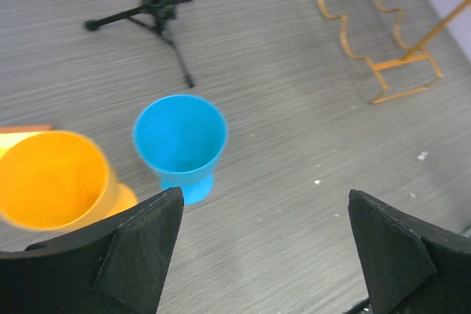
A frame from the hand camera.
If pixels are streamed from the bottom row upward, does the orange cup at (57, 189) arrive after the blue cup at (181, 125)?
No
To correct an aim that landed on the orange cup at (57, 189) when the blue cup at (181, 125) was the target, which way in the image should it move, left or right?
Right
If things can only be pushed rightward in the camera's view, which of the orange cup at (57, 189) or the blue cup at (181, 125) should be pushed to widen the gap between them?
The blue cup
